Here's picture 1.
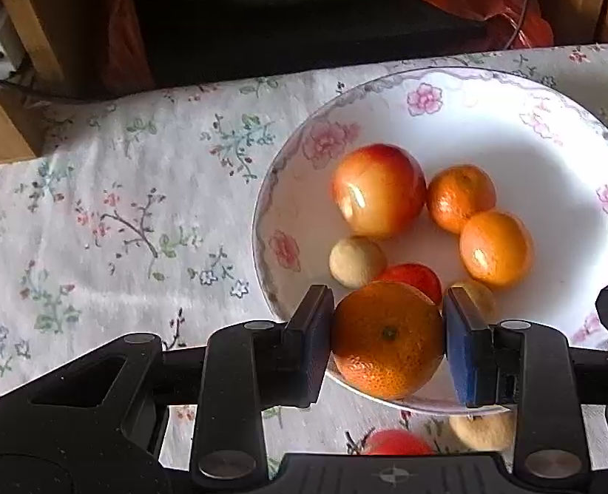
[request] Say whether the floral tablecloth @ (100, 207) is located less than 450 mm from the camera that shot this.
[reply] yes
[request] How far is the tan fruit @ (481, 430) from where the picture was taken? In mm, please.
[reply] about 199 mm
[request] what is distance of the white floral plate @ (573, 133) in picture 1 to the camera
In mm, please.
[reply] about 255 mm
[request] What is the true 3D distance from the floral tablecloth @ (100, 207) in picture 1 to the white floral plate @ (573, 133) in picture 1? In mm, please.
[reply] about 269 mm
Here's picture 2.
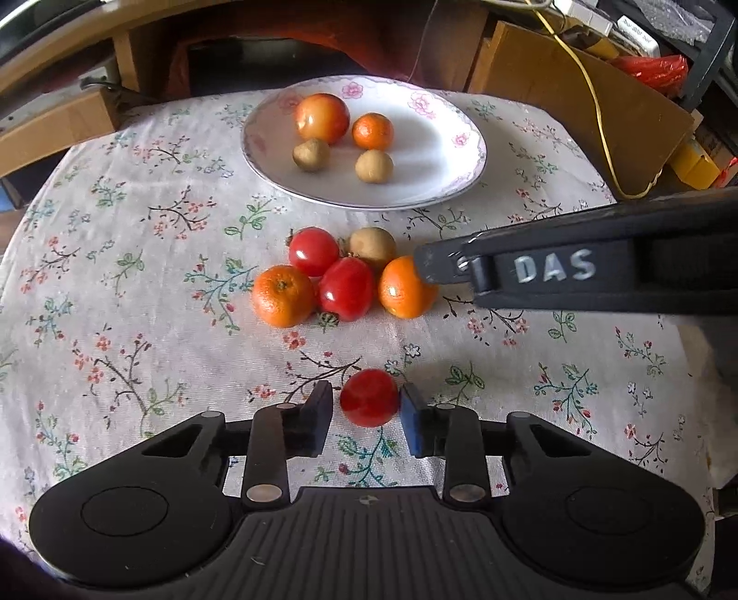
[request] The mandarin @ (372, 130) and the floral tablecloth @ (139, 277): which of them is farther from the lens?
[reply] the mandarin
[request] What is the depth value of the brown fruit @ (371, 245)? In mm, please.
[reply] about 191 mm
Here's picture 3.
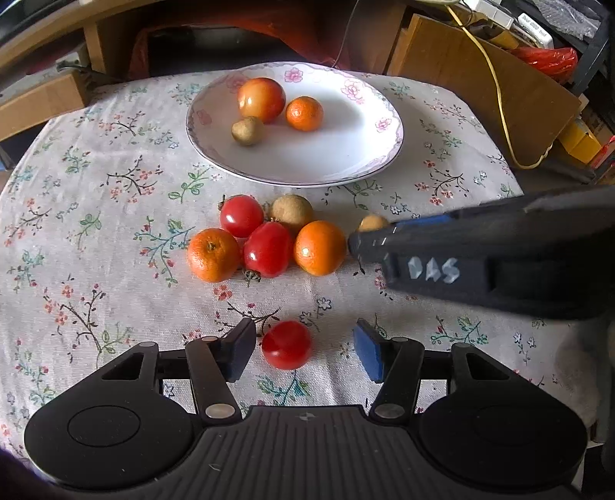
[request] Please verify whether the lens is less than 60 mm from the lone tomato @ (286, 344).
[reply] no
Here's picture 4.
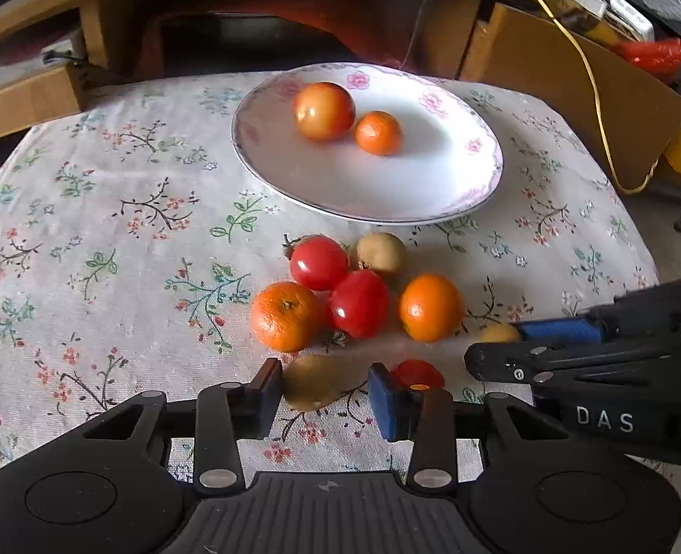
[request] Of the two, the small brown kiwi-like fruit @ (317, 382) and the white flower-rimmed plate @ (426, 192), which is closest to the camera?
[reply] the small brown kiwi-like fruit
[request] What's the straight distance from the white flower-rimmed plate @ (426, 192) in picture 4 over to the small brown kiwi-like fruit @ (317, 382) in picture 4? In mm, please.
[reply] about 146 mm
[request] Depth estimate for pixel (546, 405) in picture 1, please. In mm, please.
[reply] about 75 mm
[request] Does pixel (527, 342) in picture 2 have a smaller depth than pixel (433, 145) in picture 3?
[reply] yes
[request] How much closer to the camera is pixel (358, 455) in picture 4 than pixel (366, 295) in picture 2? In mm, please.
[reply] 28 mm
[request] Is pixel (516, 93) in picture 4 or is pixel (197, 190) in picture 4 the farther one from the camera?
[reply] pixel (516, 93) in picture 4
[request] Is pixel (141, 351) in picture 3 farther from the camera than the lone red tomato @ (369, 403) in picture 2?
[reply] no
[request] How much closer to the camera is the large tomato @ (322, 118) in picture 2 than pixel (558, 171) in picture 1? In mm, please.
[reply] 35 mm
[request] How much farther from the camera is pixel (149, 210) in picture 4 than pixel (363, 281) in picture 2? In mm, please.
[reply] 29 mm
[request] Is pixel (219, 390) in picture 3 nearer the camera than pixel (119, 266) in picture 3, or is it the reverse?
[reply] pixel (219, 390) in picture 3
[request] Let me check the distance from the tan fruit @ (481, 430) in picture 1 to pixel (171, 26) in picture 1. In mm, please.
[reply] about 345 mm
